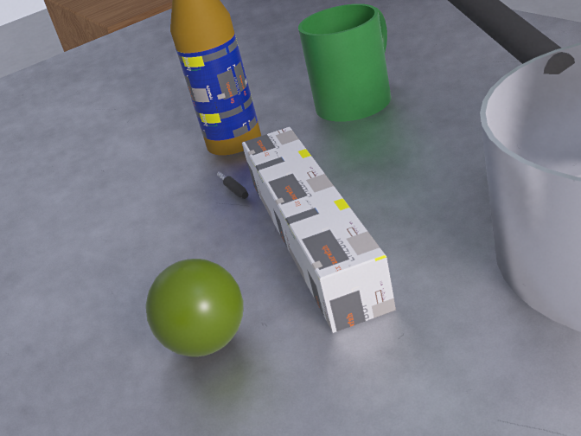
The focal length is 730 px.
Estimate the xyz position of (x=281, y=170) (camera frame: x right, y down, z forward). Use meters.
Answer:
(-0.006, -0.033, 0.511)

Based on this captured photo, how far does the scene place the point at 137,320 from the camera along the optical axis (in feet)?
1.552

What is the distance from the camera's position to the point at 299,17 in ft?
2.961

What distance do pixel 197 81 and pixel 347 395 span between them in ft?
1.049

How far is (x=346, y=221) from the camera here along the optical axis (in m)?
0.443

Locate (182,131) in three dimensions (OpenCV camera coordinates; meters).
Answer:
(-0.104, -0.084, 0.701)

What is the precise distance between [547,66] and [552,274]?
0.141 metres

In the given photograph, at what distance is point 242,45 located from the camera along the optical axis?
865mm

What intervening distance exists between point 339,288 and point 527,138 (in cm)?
16.2

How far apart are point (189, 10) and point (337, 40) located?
12.3cm

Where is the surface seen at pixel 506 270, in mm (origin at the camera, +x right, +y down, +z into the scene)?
(123, 30, 424)

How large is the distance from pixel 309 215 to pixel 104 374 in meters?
0.158

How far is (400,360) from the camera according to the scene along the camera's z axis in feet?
1.302

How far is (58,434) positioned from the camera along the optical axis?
40.3 cm

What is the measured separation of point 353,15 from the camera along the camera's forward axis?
2.147ft

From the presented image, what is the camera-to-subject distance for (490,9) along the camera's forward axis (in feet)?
1.637

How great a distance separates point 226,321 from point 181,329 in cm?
2.6

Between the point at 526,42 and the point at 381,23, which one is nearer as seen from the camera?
the point at 526,42

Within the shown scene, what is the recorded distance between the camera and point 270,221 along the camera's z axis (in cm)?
53.7
